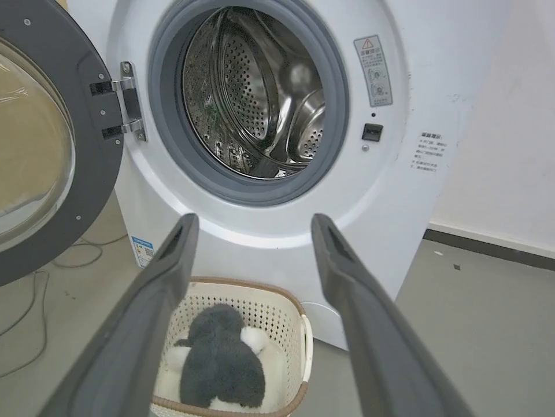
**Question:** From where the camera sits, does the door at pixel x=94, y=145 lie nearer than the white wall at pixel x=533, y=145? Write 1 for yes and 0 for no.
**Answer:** 1

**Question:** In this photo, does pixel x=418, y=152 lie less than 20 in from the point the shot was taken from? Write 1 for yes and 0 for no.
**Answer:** 1

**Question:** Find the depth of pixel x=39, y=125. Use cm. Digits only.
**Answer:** 36.5

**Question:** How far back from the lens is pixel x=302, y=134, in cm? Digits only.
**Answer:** 81.3

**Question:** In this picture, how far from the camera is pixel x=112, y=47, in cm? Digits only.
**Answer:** 44.1

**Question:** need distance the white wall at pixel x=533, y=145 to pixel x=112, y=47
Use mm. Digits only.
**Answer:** 976

